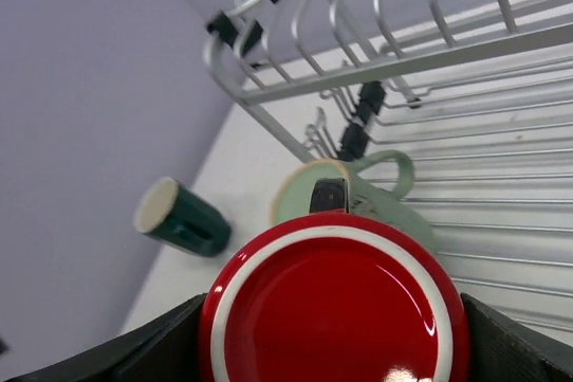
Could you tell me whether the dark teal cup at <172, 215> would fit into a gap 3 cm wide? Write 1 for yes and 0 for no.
0
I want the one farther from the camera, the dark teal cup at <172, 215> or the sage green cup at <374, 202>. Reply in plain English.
Between the sage green cup at <374, 202> and the dark teal cup at <172, 215>, the one that lies farther from the camera is the dark teal cup.
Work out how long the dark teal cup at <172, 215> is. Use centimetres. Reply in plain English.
Along its longest axis, the dark teal cup at <172, 215> measures 12.9 cm.
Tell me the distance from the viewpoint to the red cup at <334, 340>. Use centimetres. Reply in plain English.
From where the picture was taken, the red cup at <334, 340> is about 11.5 cm away.
